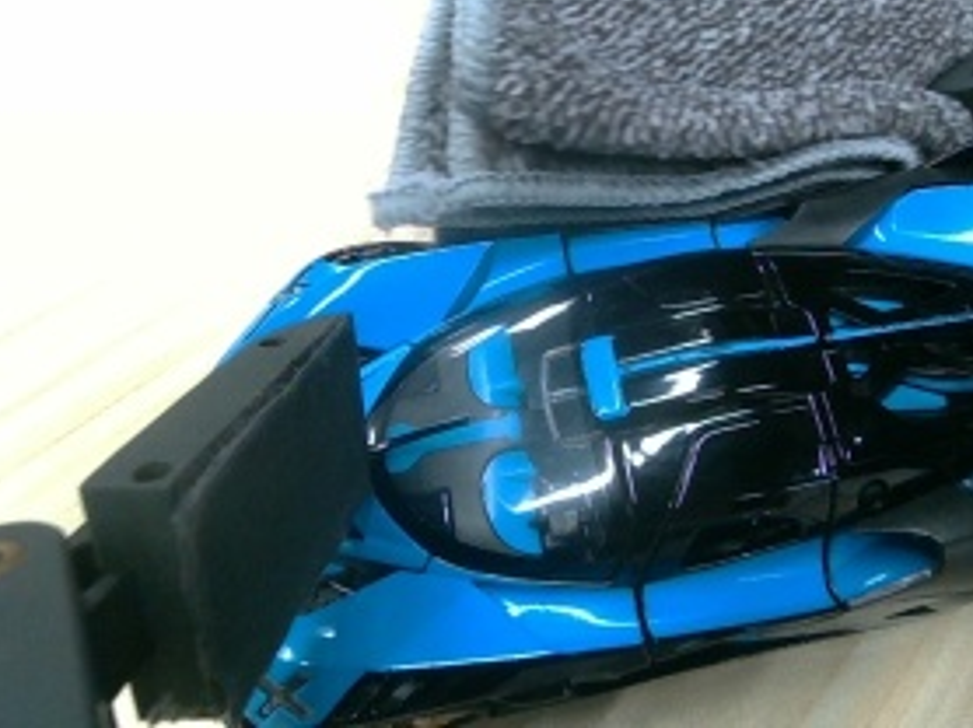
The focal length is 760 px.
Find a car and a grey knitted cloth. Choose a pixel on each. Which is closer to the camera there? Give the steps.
Car: pixel (677, 400), depth ~ 9.4 cm
Grey knitted cloth: pixel (680, 54), depth ~ 12.4 cm
Comparison: 9.4 < 12.4
Closer to the camera: car
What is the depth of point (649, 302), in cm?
10.4
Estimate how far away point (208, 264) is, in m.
0.14
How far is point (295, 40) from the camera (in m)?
0.18
